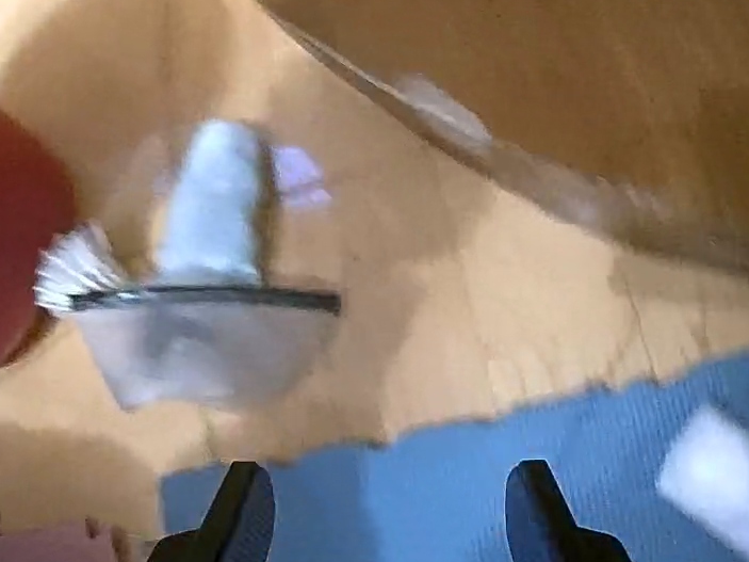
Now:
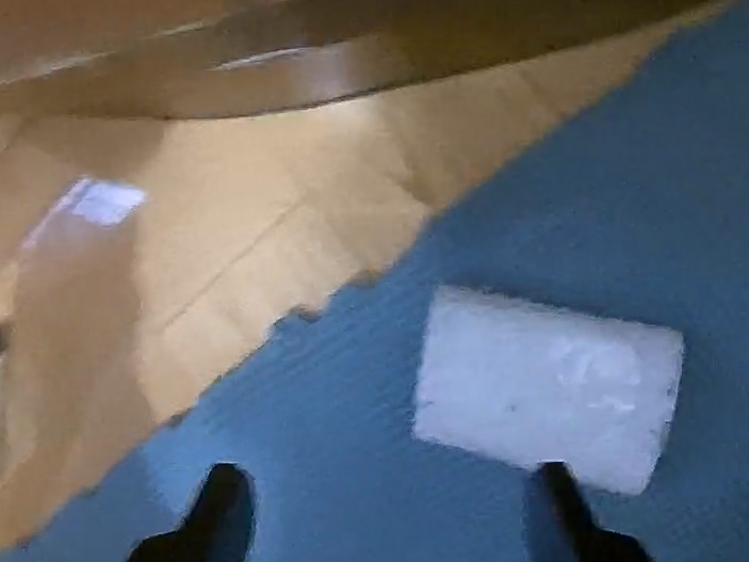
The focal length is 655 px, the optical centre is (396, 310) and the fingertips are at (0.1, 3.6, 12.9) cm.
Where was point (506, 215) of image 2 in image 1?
[748, 377]
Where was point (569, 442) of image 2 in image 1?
[743, 524]
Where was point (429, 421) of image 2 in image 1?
[670, 481]
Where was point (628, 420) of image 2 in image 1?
out of view
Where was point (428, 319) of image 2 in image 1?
[689, 420]
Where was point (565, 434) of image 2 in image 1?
[742, 519]
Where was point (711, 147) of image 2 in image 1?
out of view
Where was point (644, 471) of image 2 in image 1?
out of view
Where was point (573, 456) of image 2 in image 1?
[741, 534]
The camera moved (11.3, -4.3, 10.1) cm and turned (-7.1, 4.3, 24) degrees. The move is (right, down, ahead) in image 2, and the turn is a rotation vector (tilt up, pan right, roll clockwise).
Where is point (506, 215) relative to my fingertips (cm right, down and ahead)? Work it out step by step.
Same point in image 1: (748, 377)
Lens distortion: too large to triangulate
Estimated depth ≈ 20.4 cm
Right of the camera = (x - centre x) × depth / focal length = (506 - 396) × 20.4 / 655 = 3.4 cm
Down from the camera = (y - centre y) × depth / focal length = (215 - 310) × 20.4 / 655 = -3.0 cm
From the fingertips = (right, down, depth) - fingertips = (3.4, -3.0, 20.4) - (0.1, 3.6, 12.9) = (3.3, -6.6, 7.5) cm
Would the fingertips close on that exact spot? no
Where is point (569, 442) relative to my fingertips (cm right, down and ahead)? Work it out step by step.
Same point in image 1: (743, 524)
Lens distortion: noticeable, but triangulation still works here
Corrected for the turn = (743, 524) rotated by (7.1, -4.3, -24) degrees = (715, 294)
Disparity in y = 294 - 442 = -148 px
Pixels from centre = 294 - 310 = -16 px
Depth = (focal length × move down - pixels from centre × move ahead) / disparity = (655 × (-4.3) - (-16) × 10.1) / (-148) = (-2816.5 - (-161.6)) / (-148) = -2654.9 / (-148) = 17.9 cm
Right of the camera ≈ 4.9 cm
Down from the camera ≈ 3.8 cm
From the fingertips = (right, down, depth) - fingertips = (4.9, 3.8, 17.9) - (0.1, 3.6, 12.9) = (4.8, 0.2, 5.0) cm
Would the fingertips close on that exact spot? no
